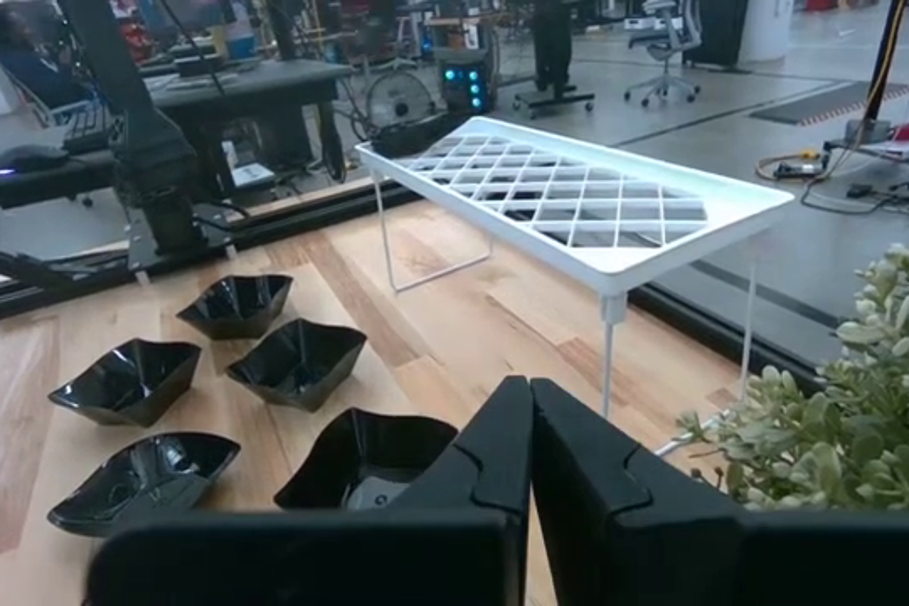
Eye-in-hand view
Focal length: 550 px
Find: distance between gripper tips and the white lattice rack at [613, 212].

238 millimetres.

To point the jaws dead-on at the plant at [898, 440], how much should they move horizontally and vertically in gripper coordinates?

92 millimetres right, 22 millimetres down.

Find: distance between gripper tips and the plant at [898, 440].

96 millimetres.

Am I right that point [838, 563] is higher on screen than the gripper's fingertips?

No.

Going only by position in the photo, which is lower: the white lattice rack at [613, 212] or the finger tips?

The finger tips.

